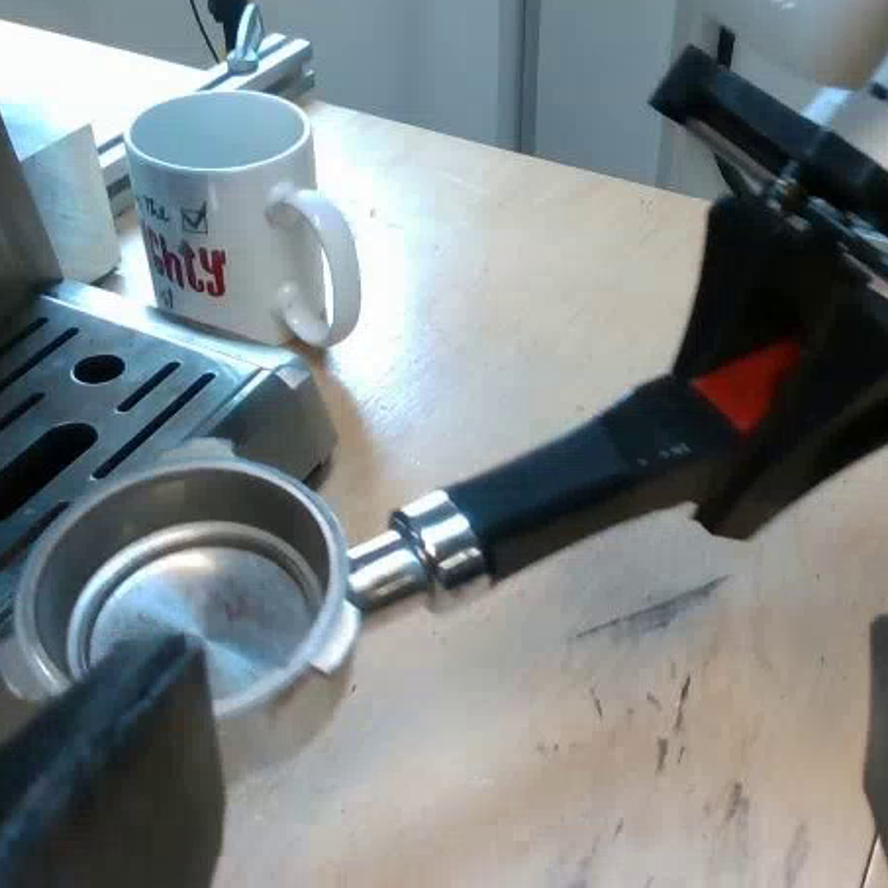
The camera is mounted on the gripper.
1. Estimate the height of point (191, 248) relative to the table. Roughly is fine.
It's 5 cm up.
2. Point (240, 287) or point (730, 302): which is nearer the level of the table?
Point (240, 287) is lower.
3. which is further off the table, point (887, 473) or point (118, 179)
Point (118, 179) is higher.
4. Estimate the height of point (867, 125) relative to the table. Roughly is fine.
Its height is 22 cm.
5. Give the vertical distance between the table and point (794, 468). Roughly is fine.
Its height is 15 cm.
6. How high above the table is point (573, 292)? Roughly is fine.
It's 0 cm up.
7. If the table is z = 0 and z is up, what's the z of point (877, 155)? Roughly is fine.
Its height is 22 cm.
